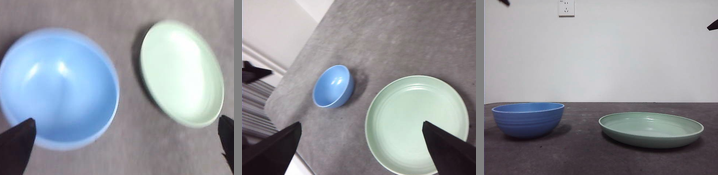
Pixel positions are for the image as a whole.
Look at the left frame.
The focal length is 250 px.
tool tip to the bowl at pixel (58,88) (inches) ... 9
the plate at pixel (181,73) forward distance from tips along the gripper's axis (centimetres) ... 33
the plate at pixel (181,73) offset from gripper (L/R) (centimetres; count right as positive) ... 10
